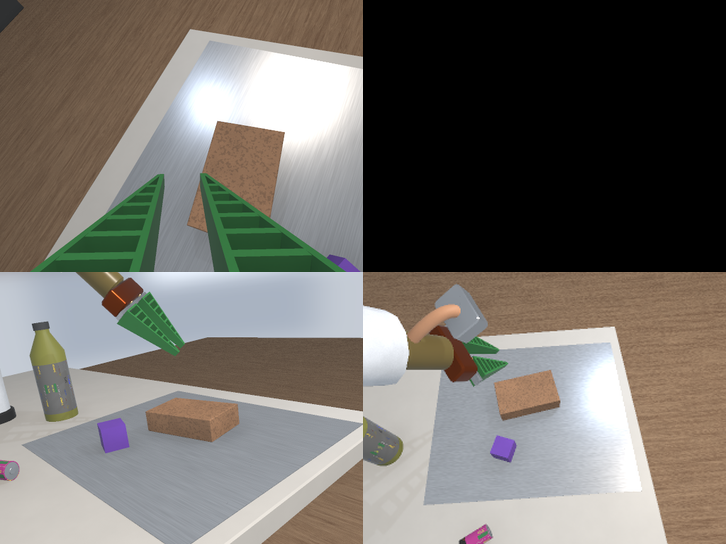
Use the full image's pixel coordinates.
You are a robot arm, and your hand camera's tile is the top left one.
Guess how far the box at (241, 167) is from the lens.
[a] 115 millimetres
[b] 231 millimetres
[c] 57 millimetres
[b] 231 millimetres
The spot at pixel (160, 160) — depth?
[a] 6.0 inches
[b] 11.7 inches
[b] 11.7 inches
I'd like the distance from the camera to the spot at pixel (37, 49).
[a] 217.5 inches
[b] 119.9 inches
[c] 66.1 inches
[c] 66.1 inches
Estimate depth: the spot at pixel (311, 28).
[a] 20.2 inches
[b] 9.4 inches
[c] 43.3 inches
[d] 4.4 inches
[c] 43.3 inches
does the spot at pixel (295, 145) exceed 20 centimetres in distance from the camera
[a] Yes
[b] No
[a] Yes
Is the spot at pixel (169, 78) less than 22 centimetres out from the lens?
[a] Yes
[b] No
[b] No
